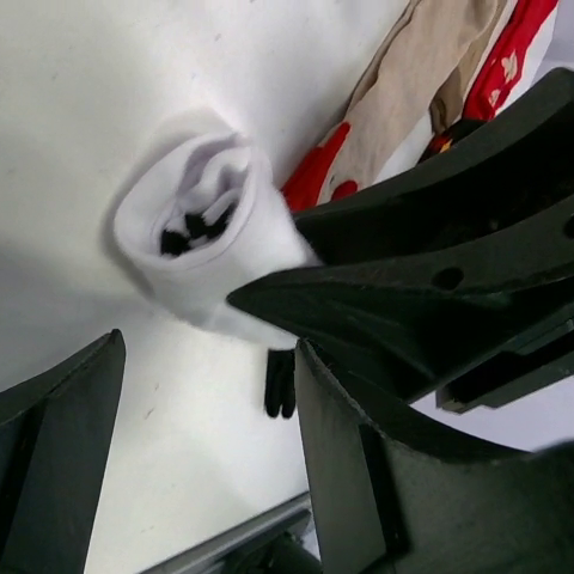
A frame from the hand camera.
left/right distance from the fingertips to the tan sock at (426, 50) 0.13 m right
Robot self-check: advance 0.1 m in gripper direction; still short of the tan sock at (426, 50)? Yes
